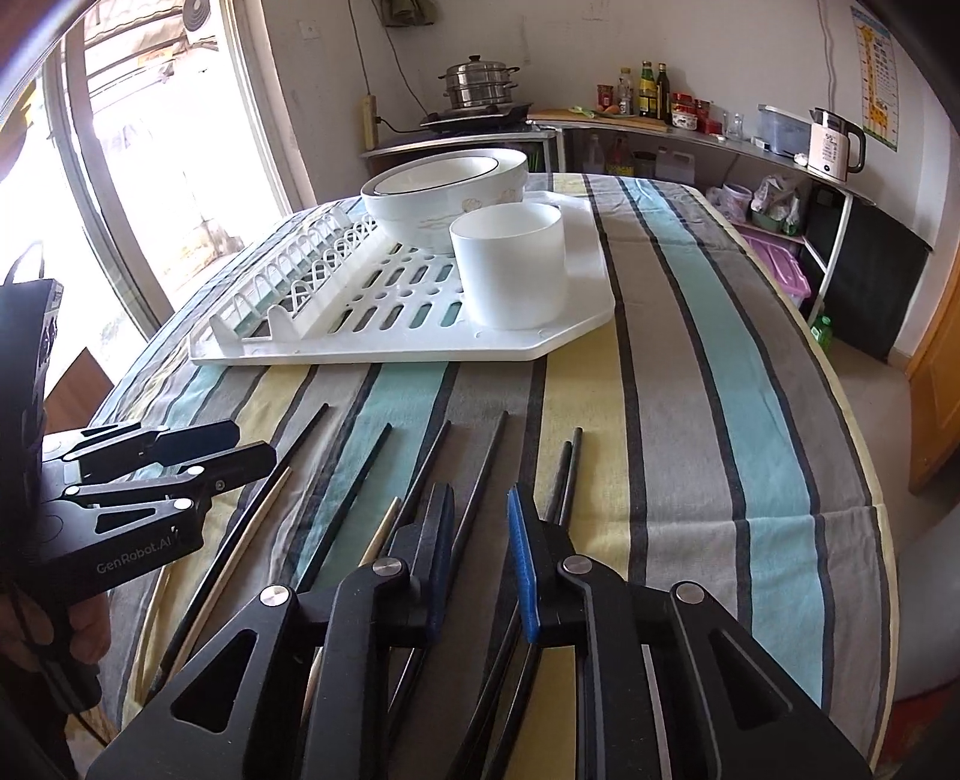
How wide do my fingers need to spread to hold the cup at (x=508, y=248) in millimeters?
61 mm.

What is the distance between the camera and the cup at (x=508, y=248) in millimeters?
181 mm.

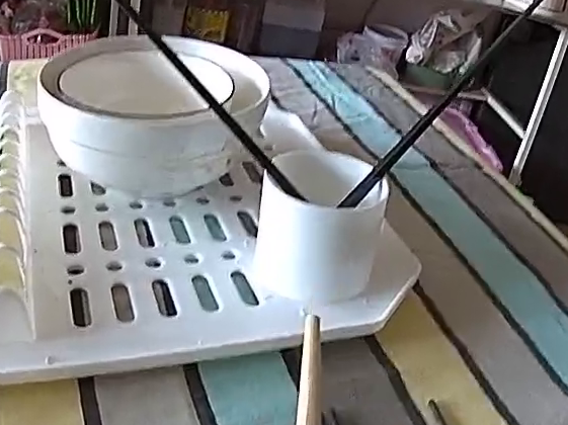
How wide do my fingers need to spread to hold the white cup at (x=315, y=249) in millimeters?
66 mm.

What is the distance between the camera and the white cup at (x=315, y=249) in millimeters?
320 mm.

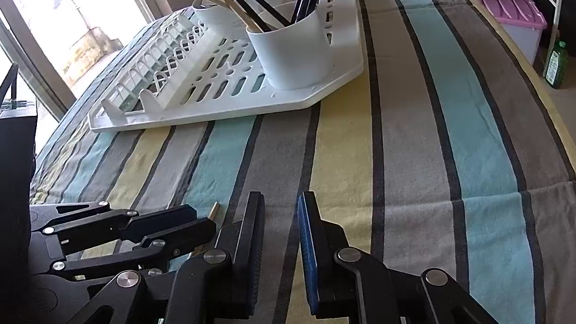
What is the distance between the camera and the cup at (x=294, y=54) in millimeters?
231 mm.

